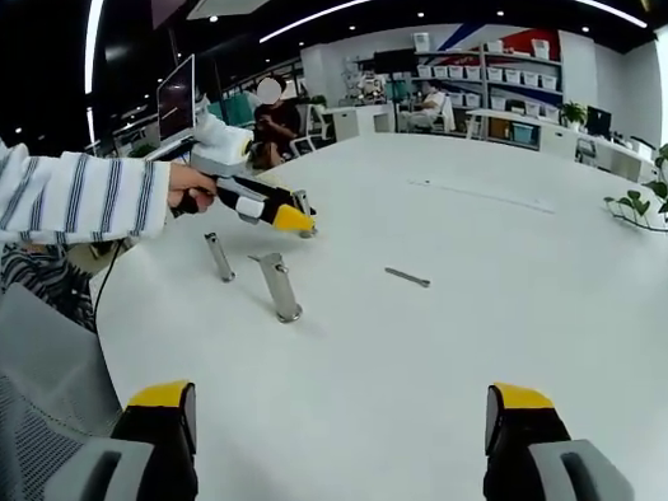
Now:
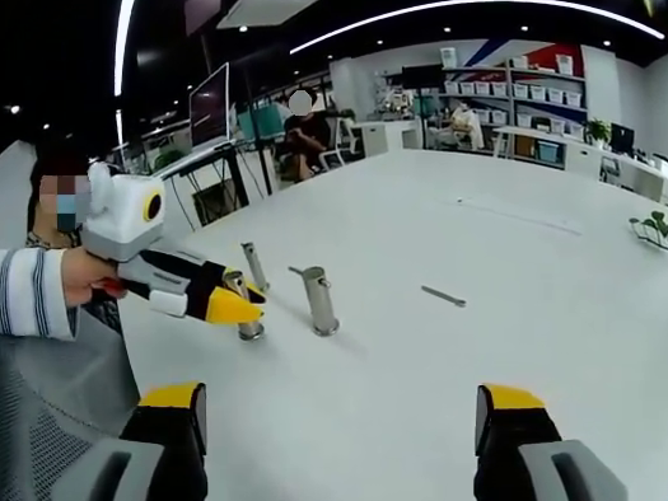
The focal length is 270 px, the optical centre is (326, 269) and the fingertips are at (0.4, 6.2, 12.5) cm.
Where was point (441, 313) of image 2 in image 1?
[405, 295]
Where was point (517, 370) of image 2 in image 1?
[490, 356]
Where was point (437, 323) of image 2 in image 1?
[400, 306]
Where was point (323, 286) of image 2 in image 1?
[281, 272]
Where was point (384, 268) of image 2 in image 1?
[348, 252]
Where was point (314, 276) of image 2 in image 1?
[272, 262]
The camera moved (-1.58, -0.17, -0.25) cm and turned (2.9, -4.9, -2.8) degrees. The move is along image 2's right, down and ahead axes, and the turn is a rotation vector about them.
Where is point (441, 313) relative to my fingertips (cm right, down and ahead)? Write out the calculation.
Match in image 1: (405, 295)
Lens distortion: too large to triangulate
Depth by eye ≈ 24.2 cm
Right of the camera ≈ 11.0 cm
Down from the camera ≈ 4.3 cm
From the fingertips = (right, down, depth) - fingertips = (11.0, 4.3, 24.2) - (0.4, 6.2, 12.5) = (10.6, -1.9, 11.7) cm
If I closed now, would that point be between the fingertips? no
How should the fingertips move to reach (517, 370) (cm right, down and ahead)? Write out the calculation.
Match in image 1: (490, 356)
Lens distortion: too large to triangulate
Depth by eye ≈ 16.6 cm
Right of the camera ≈ 15.3 cm
Down from the camera ≈ 8.2 cm
From the fingertips = (right, down, depth) - fingertips = (15.3, 8.2, 16.6) - (0.4, 6.2, 12.5) = (14.9, 2.0, 4.1) cm
If I closed now, would that point be between the fingertips? no
